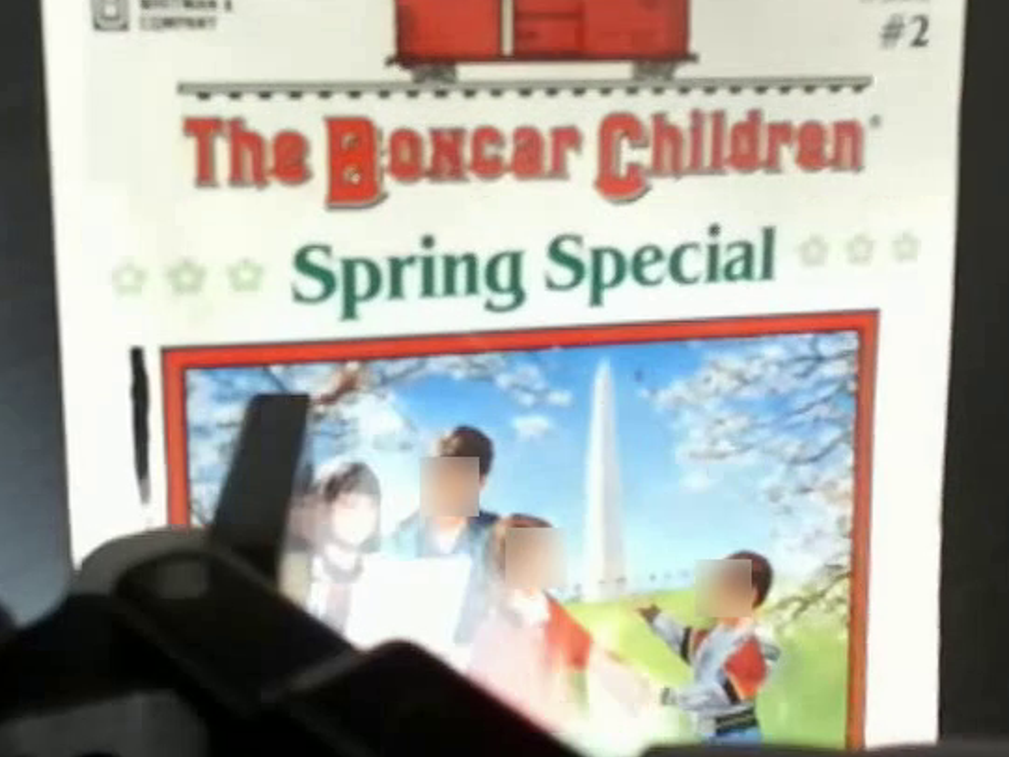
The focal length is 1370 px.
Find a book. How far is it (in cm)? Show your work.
Location: (506, 185)
Opposite edges: (61, 340), (948, 352)
Size in the image = √((948 − 61)² + (352 − 340)²) = 887 px
True size ≈ 14.1 cm
Depth = focal length × true size / size in the image = 1370 × 14.1 / 887 = 21.8 cm
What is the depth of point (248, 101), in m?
0.19
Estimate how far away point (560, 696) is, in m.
0.22
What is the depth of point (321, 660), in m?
0.10
